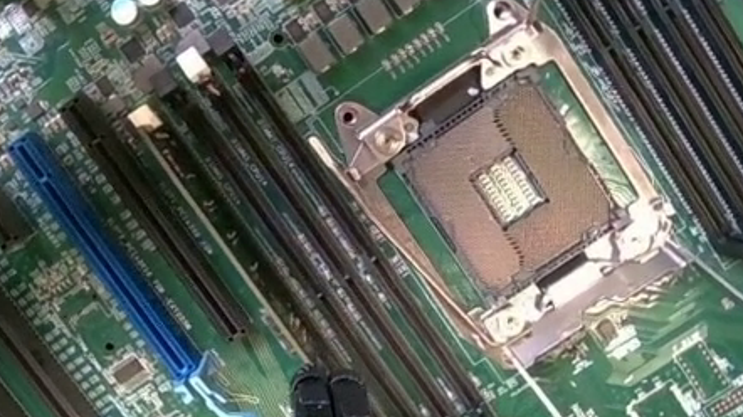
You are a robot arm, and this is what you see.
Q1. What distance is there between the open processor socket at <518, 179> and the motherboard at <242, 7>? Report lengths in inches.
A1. It comes to 4.0 in.

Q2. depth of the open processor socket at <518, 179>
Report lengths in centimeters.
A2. It's about 20.7 cm away.

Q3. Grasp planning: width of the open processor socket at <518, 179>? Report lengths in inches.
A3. Somewhere near 3.0 in.

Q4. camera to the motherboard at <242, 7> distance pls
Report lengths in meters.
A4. That's 0.203 m.

